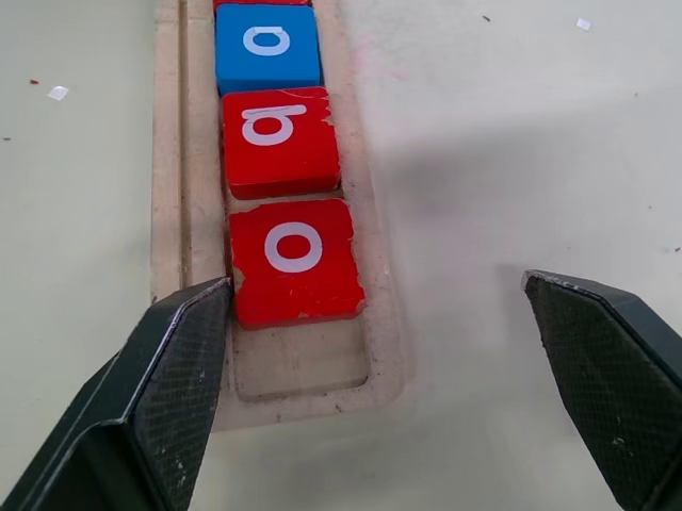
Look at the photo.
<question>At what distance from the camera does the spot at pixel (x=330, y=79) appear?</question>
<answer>5 inches</answer>
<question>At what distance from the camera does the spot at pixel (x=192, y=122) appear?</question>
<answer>5 inches</answer>
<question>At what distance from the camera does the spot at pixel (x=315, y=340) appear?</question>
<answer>4 inches</answer>
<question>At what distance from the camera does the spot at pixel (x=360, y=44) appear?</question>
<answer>5 inches</answer>
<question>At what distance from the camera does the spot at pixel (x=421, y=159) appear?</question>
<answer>5 inches</answer>
